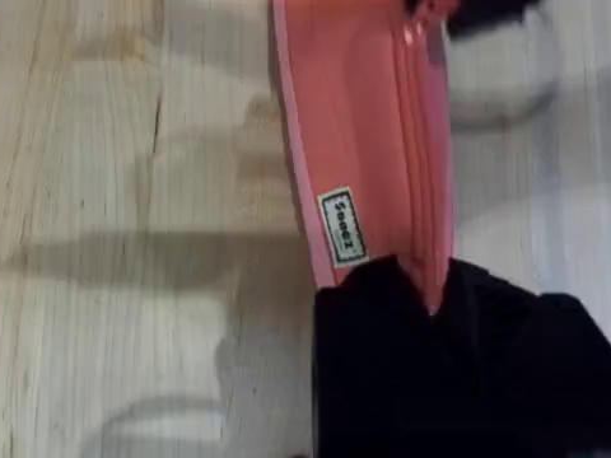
Query: Order the surface at [127, 94] and the surface at [550, 202] by distance to the camera: which is closest?
Result: the surface at [127, 94]
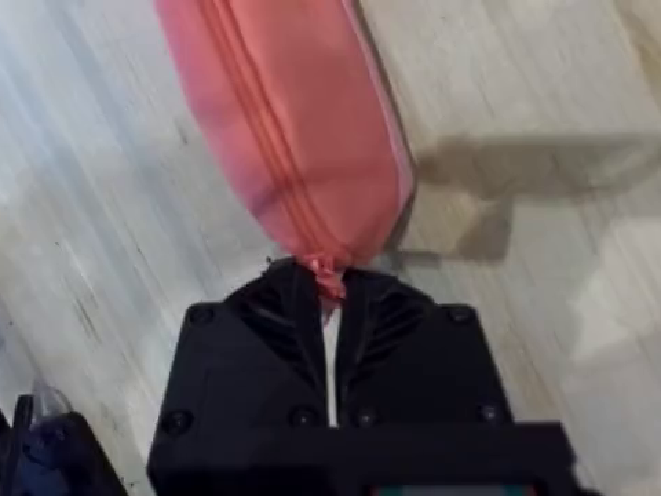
Query: Order the surface at [117, 251] and the surface at [453, 178] by distance to the camera: which is closest?
Result: the surface at [453, 178]
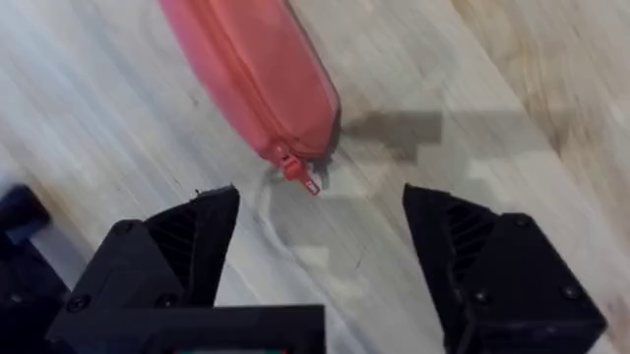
Query: Order the surface at [279, 291] and the surface at [593, 117] by distance to the camera: which is closest?
Result: the surface at [593, 117]
